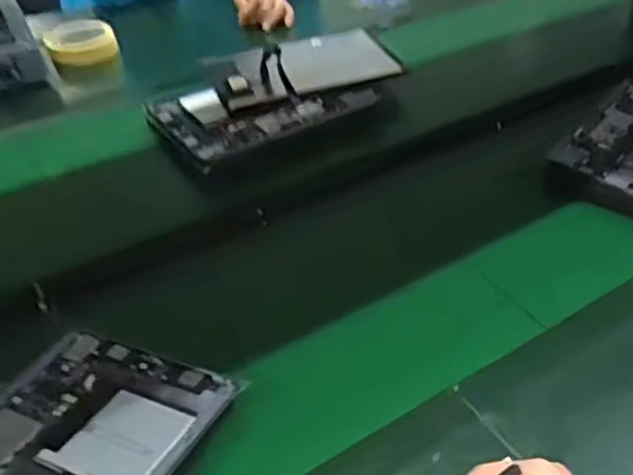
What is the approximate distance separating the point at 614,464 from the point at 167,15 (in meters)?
1.192

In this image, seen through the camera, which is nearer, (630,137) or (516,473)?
(516,473)

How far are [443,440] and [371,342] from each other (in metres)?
0.150

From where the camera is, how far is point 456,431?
1.648 feet

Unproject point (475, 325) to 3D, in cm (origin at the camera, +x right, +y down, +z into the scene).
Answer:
(15.6, 8.6, 61.8)

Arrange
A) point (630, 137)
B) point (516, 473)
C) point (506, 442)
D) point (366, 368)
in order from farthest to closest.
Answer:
point (630, 137), point (366, 368), point (506, 442), point (516, 473)

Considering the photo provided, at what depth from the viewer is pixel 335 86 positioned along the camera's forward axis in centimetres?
89.1

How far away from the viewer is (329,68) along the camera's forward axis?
0.905 m

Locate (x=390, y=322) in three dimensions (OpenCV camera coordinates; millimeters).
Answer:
(75, 84, 634)

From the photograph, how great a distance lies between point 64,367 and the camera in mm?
580

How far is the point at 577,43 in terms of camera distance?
1.569 metres

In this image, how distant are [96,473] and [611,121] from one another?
27.21 inches

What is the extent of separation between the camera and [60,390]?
0.561 metres

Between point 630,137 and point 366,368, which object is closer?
point 366,368

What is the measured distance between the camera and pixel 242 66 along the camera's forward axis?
3.087ft

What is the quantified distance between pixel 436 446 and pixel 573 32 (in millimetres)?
1347

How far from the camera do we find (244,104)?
35.70 inches

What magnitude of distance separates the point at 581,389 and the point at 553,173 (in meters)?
0.314

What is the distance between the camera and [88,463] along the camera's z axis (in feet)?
1.620

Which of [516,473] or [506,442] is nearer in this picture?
[516,473]

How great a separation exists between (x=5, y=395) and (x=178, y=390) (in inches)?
5.12

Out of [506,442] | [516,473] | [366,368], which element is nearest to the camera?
[516,473]

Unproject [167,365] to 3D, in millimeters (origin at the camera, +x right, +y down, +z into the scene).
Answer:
(-117, 108, 566)
